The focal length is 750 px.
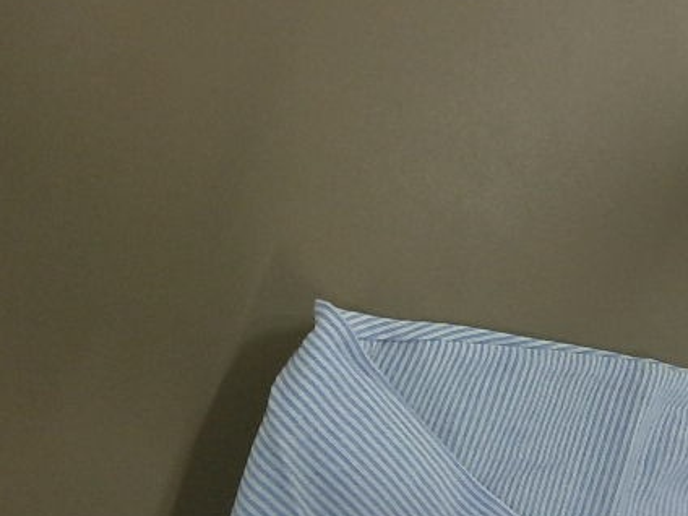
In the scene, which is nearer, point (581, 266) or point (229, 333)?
point (229, 333)

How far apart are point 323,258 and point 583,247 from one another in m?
0.103

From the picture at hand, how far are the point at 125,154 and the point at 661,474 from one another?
0.215 meters

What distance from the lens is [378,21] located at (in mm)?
273

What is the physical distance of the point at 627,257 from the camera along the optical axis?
29.0cm

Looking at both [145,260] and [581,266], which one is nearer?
[145,260]

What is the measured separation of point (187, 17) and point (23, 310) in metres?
0.108

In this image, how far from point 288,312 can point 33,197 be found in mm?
83

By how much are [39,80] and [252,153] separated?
0.067 metres

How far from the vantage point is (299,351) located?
0.221 meters

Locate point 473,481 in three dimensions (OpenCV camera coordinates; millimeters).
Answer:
(40, 70, 236)

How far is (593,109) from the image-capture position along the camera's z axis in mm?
300

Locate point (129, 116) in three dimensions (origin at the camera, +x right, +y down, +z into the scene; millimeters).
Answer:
(-66, -44, 232)

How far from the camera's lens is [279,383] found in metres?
0.216

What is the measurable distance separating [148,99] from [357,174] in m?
0.072

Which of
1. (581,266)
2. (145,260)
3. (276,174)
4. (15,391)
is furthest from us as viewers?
(581,266)

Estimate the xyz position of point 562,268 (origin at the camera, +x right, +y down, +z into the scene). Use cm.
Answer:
(8.0, 0.4, 27.8)

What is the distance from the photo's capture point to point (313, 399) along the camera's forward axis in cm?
21.7

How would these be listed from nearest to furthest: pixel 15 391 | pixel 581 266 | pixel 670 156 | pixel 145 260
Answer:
pixel 15 391
pixel 145 260
pixel 581 266
pixel 670 156

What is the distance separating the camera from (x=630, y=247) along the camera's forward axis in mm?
292

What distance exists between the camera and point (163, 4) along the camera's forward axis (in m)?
0.245

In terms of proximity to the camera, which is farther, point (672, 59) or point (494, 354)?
point (672, 59)

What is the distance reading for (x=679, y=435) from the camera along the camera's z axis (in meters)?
0.278
